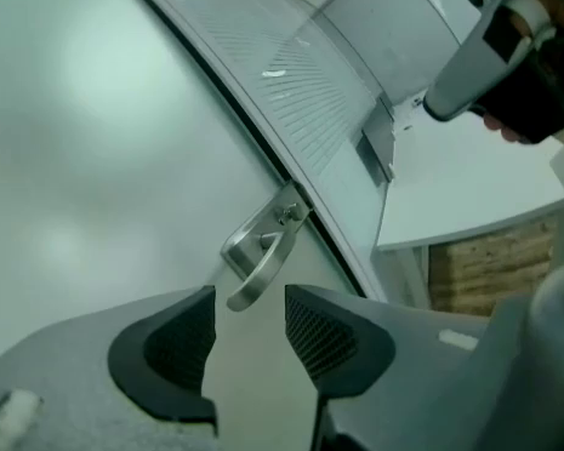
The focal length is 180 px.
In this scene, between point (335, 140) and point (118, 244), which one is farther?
point (335, 140)

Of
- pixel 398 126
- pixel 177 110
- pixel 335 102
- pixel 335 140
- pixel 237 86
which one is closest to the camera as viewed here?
pixel 177 110

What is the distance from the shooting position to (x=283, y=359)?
0.885ft

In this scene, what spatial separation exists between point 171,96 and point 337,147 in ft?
1.472

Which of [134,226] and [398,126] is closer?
[134,226]

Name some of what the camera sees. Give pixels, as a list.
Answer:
- handle (262, 257)

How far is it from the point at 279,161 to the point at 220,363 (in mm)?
323

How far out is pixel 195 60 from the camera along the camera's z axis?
0.778ft

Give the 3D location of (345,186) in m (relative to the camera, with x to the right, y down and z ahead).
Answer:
(0.169, -0.101, 0.477)

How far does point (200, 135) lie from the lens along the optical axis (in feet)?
0.762

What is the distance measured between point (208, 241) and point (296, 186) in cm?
18.0

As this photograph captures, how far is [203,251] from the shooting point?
0.702 ft

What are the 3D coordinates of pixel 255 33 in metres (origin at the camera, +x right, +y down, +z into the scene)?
(-0.052, -0.575, 0.371)

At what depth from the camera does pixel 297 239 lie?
33.7 centimetres

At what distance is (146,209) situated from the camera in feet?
0.560

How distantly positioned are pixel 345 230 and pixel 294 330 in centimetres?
32.6

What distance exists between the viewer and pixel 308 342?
8.3cm

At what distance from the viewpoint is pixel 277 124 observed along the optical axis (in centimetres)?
31.1
